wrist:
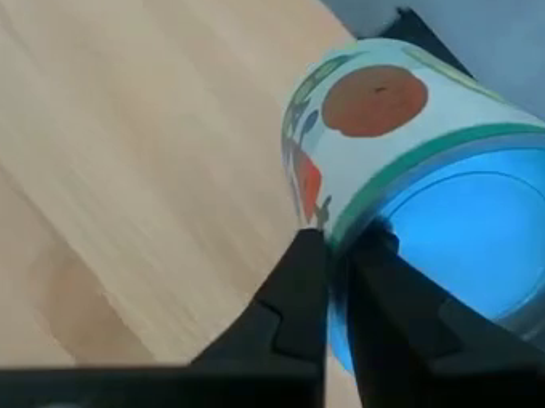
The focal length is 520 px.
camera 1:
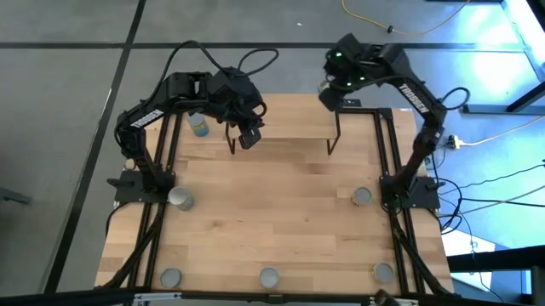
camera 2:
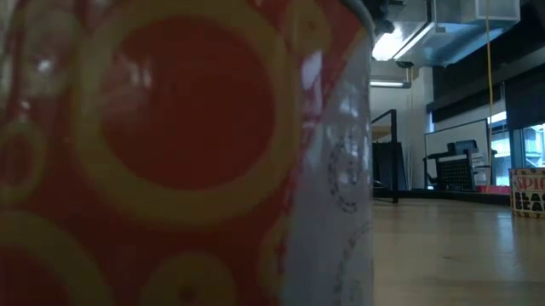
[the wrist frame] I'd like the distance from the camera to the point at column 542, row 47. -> 54.2 inches
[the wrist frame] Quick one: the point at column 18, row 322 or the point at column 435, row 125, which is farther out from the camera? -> The point at column 18, row 322
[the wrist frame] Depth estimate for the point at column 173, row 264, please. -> 11.1 inches
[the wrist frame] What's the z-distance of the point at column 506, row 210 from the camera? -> 4.8 inches
